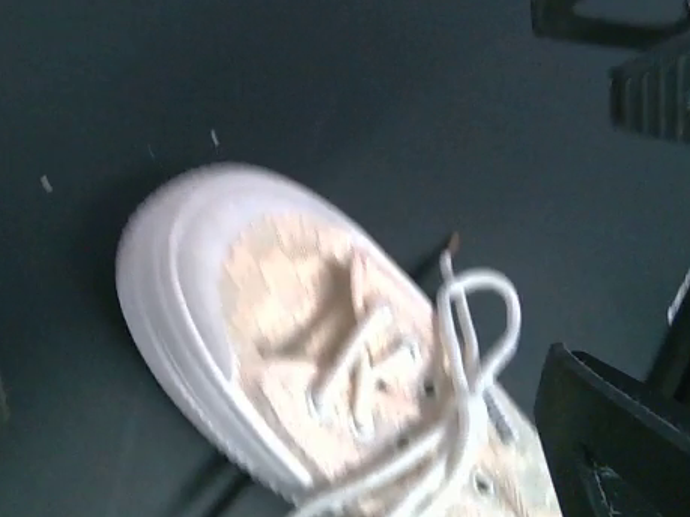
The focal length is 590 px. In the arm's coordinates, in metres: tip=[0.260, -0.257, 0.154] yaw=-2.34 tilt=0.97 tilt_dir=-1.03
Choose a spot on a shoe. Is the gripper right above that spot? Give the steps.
Shoe: pixel (275, 323)
Spot straight below the gripper: (132, 436)
Gap right in the picture ≈ 0.042 m
Gap up in the picture ≈ 0.038 m
Picture right, in the arm's axes = (cos(yaw), sin(yaw)) = (cos(-2.34), sin(-2.34)) = (-0.696, -0.718)
Picture up, in the arm's axes = (-sin(yaw), cos(yaw)) = (0.718, -0.696)
Move = gap right · picture right + gap up · picture up = 0.042 · (-0.696, -0.718) + 0.038 · (0.718, -0.696) = (-0.002, -0.057) m
Goal = tip + move = (0.260, -0.257) + (-0.002, -0.057) = (0.258, -0.314) m
Length of the move = √((-0.002)² + (-0.057)²) = 0.057 m
Lined up (within 0.02 m)? 0.057 ≥ 0.02, so no
